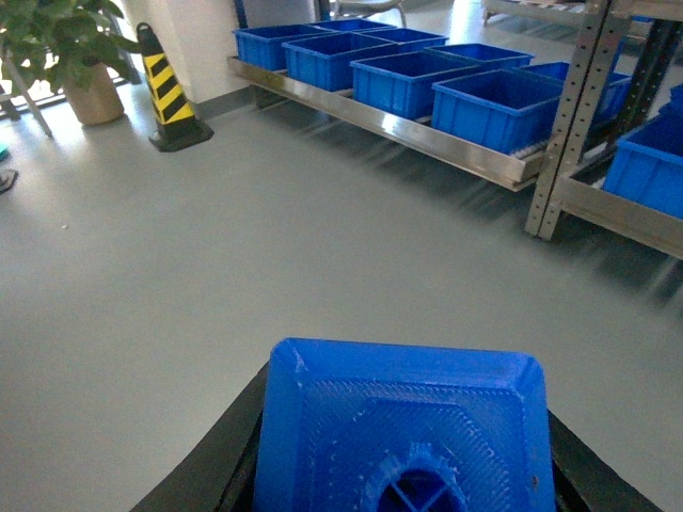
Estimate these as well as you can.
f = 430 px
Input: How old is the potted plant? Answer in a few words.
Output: Can't tell from the photo.
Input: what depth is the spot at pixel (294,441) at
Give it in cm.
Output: Roughly 6.4 cm.
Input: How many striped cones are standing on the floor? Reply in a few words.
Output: Just one.
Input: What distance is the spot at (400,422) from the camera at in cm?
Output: Roughly 6.4 cm.
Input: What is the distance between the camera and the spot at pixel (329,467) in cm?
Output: Roughly 6.2 cm.
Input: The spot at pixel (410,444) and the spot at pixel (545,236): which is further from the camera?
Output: The spot at pixel (545,236).
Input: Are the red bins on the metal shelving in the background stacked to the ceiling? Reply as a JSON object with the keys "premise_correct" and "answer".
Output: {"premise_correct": false, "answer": "The bins on the metal shelving are blue, not red, and the ceiling isn't in view."}
